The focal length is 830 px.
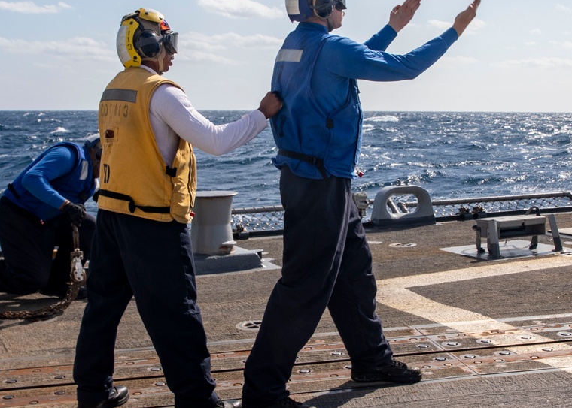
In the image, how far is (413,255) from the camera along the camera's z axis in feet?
27.8

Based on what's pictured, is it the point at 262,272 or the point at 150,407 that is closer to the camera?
the point at 150,407

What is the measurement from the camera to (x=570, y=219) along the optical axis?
429 inches

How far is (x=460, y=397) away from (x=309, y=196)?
1261 millimetres

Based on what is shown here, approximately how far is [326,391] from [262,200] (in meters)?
27.0

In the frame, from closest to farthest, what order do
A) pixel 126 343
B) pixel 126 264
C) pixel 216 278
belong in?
pixel 126 264 < pixel 126 343 < pixel 216 278

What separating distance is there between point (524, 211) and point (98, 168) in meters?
6.16

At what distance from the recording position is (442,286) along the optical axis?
688cm

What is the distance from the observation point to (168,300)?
374cm

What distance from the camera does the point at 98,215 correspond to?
4.14 meters

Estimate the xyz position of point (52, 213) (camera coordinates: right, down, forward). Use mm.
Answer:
(-1931, 80, 6863)

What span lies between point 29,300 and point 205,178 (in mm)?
35654

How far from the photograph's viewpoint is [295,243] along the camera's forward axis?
3949 mm

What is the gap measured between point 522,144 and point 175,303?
242 ft

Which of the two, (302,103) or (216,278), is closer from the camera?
(302,103)

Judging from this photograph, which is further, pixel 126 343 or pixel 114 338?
pixel 126 343

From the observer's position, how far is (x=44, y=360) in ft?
16.3

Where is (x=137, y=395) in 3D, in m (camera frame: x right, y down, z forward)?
(-0.77, 0.99, 4.29)

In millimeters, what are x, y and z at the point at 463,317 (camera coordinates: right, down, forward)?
(1247, 796, 5762)

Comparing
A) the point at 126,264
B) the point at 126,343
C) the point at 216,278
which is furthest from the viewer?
the point at 216,278

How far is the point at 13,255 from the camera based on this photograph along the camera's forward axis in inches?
265

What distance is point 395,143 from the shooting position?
72.0 meters

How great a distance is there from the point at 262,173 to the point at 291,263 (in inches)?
1612
